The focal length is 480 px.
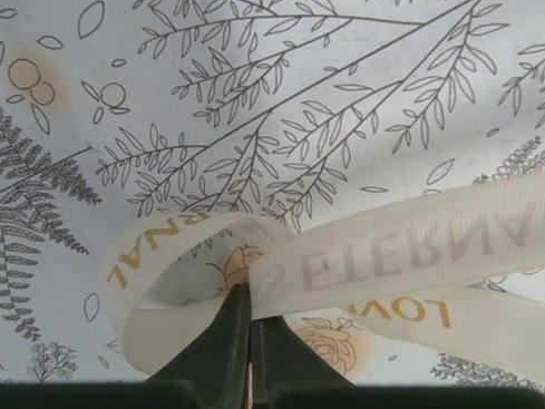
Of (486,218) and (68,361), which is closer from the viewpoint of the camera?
(486,218)

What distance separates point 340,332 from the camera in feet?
0.52

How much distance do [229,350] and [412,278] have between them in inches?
2.35

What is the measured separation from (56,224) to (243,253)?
0.196 feet

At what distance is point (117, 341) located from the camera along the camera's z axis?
166mm

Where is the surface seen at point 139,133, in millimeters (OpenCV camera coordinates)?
(-37, -20, 135)

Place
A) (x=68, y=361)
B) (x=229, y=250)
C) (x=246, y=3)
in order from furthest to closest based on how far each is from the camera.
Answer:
(x=68, y=361) → (x=229, y=250) → (x=246, y=3)

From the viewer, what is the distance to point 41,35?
126 mm

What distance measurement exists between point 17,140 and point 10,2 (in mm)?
37

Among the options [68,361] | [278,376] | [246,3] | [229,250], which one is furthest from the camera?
[68,361]

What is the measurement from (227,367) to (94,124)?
0.09 m

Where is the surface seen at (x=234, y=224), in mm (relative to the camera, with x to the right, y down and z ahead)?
(-11, 6, 143)

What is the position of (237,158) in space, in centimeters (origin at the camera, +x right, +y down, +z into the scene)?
(-1.0, -1.3, 13.7)

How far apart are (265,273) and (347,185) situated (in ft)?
0.11

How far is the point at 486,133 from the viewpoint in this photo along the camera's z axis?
0.426ft

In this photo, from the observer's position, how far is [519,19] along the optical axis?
11.8 centimetres

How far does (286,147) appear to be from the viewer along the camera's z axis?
134 millimetres

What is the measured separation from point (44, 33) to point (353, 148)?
0.09 metres

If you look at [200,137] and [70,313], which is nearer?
[200,137]

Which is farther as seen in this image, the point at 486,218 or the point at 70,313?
the point at 70,313

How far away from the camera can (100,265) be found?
0.504 feet

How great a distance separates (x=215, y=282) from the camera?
15.1 centimetres

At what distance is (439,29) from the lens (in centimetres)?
12.0
